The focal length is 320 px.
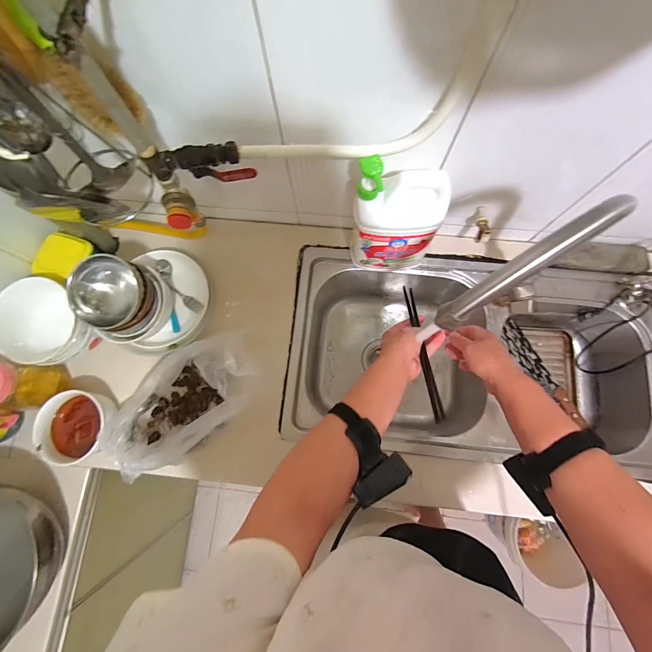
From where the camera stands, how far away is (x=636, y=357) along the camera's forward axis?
640 millimetres

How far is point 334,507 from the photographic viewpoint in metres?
0.34

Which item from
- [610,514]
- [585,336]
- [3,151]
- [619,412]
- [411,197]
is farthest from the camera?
[585,336]

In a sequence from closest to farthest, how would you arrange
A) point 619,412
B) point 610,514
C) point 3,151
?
point 610,514 → point 3,151 → point 619,412

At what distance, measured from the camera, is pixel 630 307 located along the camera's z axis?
0.65 metres

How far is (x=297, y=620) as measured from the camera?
0.663ft

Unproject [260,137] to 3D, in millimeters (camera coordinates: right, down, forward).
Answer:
(-99, -285, 486)

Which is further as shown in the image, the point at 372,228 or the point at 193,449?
the point at 193,449

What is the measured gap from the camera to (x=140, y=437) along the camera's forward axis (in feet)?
1.95

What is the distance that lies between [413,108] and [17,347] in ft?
2.50

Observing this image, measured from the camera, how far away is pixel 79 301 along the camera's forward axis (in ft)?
1.75

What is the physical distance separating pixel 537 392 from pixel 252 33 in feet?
1.69

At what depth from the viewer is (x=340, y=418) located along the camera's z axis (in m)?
0.39

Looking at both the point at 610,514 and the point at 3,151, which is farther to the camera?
the point at 3,151

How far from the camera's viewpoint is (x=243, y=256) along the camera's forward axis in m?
0.79

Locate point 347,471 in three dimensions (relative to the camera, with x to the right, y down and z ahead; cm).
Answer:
(2.5, 16.4, 36.3)

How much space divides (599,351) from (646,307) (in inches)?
4.85

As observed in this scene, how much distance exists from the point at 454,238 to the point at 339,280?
275mm

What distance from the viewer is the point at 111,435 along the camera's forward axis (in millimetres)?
556

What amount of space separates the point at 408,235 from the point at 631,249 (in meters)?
0.48

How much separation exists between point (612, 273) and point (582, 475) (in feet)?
1.78

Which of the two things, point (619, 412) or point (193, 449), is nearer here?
point (193, 449)

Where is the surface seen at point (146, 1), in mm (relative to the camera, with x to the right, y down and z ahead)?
(-182, -329, 326)
